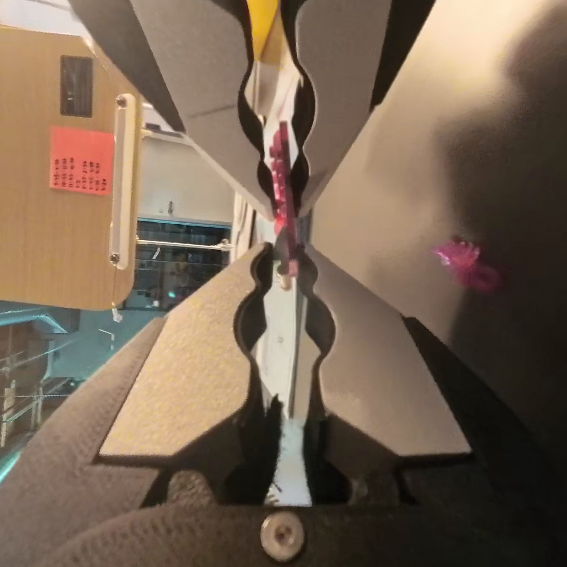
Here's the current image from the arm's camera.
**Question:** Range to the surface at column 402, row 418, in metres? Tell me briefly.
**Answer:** The depth of the surface at column 402, row 418 is 0.07 metres.

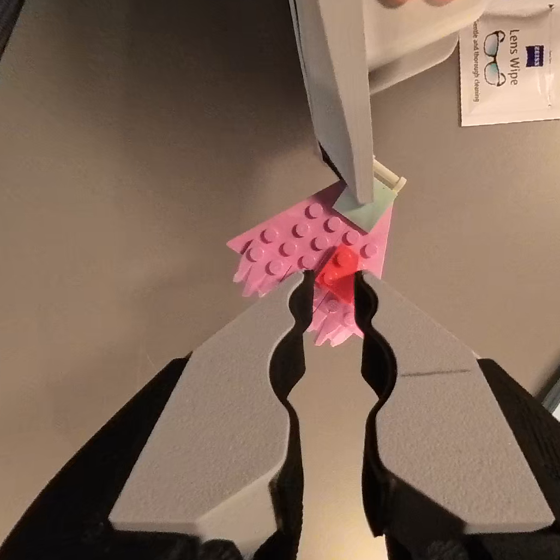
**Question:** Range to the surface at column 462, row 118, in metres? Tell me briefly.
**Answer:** The depth of the surface at column 462, row 118 is 0.21 metres.

